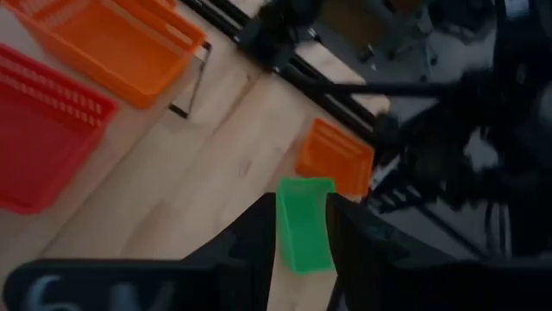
[INFO] the spot at pixel x=29, y=34 depth (from camera): 28.3 cm.
[INFO] the spot at pixel x=279, y=279 depth (from camera): 47.1 cm.
[INFO] the spot at pixel x=381, y=45 depth (from camera): 233.1 cm.
